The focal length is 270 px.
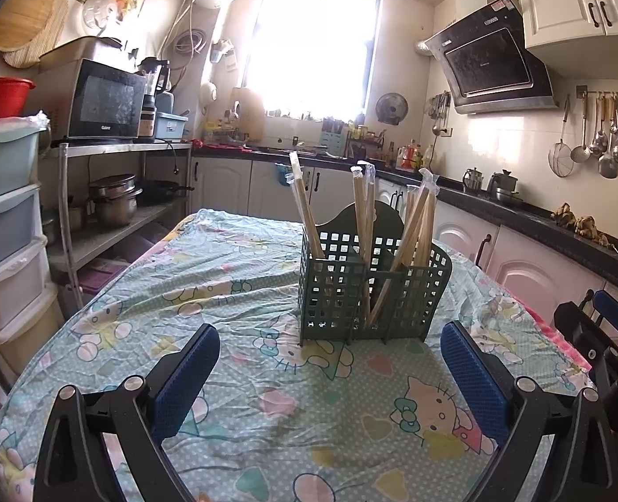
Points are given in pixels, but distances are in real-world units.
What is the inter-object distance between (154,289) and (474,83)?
1839 mm

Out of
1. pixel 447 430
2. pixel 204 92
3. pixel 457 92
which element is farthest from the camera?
pixel 204 92

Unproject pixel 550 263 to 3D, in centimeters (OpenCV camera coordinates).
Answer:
(56.2, 2.7, 45.1)

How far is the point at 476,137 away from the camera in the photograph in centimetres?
141.2

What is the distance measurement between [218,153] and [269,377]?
1.670m

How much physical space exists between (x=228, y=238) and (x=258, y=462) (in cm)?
49.7

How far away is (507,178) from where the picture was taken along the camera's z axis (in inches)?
41.07

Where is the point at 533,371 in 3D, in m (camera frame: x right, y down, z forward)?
(0.307, 0.168, 0.253)

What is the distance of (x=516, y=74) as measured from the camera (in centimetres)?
83.4

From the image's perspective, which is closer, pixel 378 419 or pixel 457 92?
pixel 378 419

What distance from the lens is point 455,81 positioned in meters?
1.379

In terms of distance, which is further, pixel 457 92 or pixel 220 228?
pixel 457 92

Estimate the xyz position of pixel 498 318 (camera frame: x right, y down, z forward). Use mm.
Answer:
(333, 120, 386)

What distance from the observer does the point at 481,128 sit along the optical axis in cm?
135.5

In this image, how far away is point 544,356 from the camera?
280mm

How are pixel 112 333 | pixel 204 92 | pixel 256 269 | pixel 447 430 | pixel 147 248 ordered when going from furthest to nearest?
pixel 204 92 → pixel 147 248 → pixel 256 269 → pixel 112 333 → pixel 447 430

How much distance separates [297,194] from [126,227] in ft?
3.438

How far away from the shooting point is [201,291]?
0.371 meters

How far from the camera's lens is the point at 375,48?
6.231ft

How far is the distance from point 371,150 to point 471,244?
61.64 inches

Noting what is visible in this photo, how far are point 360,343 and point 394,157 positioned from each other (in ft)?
6.978

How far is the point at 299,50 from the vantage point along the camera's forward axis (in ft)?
6.359

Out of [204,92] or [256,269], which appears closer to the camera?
[256,269]
